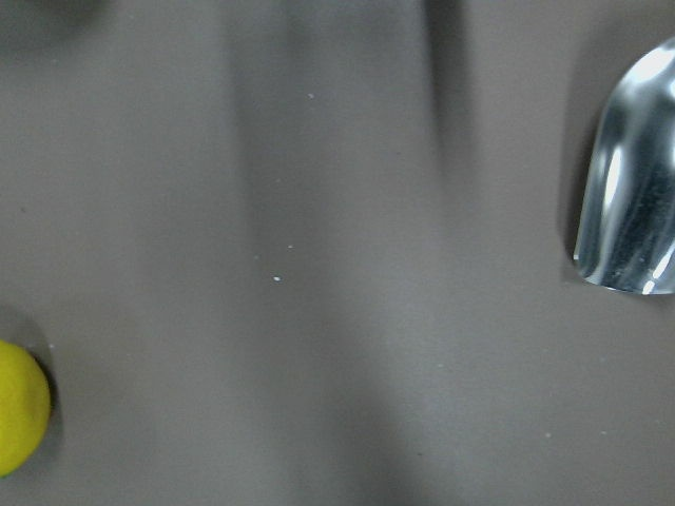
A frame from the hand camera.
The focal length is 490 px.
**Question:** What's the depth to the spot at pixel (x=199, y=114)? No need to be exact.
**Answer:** about 12 in

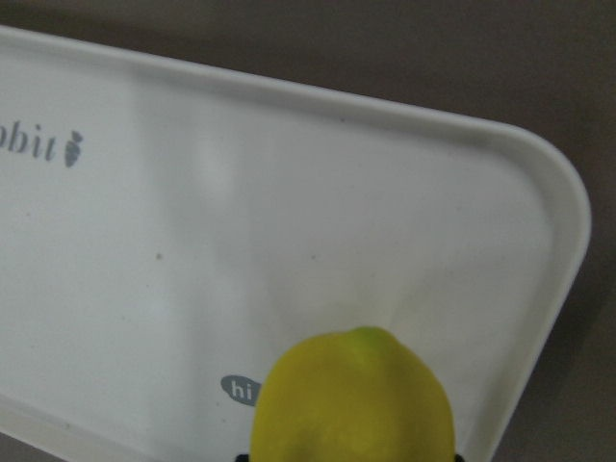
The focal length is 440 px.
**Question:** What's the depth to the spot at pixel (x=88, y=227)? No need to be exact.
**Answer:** about 8 in

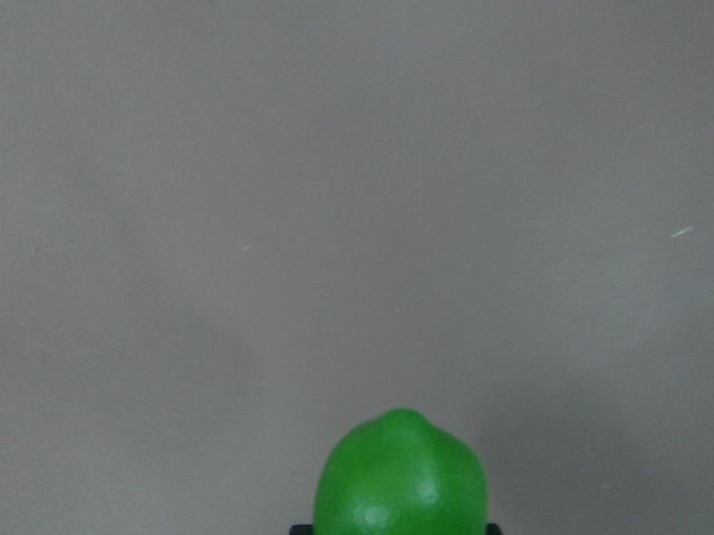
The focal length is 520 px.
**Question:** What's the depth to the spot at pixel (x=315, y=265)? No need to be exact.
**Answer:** about 9 in

